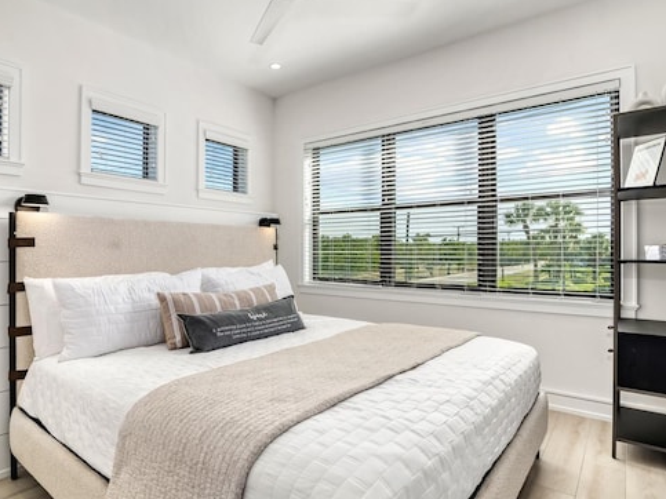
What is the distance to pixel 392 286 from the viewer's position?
155 inches

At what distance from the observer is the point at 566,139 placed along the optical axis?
316cm

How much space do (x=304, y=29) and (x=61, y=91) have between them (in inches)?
70.3

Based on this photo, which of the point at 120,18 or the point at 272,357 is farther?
the point at 120,18

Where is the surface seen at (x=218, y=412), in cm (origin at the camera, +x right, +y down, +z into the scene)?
(-35, 50, 131)

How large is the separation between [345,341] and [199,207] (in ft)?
6.49

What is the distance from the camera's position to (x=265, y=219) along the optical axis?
4.11 meters

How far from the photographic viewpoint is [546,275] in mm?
3213

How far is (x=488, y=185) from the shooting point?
3.44m

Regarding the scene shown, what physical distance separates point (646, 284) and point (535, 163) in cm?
104

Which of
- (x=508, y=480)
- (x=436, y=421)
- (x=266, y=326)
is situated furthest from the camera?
(x=266, y=326)

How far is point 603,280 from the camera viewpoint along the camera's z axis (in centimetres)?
302

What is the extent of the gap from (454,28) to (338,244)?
6.78 feet

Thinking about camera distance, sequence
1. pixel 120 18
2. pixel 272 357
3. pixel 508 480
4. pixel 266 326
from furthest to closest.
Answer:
pixel 120 18, pixel 266 326, pixel 272 357, pixel 508 480

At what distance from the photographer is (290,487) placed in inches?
40.9

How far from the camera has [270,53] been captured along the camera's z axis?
11.8 feet

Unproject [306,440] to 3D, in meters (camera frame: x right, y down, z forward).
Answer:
(-0.07, 0.51, 1.17)

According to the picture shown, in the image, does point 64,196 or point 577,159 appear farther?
point 577,159

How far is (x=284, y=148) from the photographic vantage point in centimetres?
455

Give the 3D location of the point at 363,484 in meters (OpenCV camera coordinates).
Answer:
(0.07, 0.54, 1.02)

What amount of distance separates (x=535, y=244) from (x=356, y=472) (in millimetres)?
2669

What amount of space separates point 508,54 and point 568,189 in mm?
1092

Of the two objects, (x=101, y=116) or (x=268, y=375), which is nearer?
(x=268, y=375)
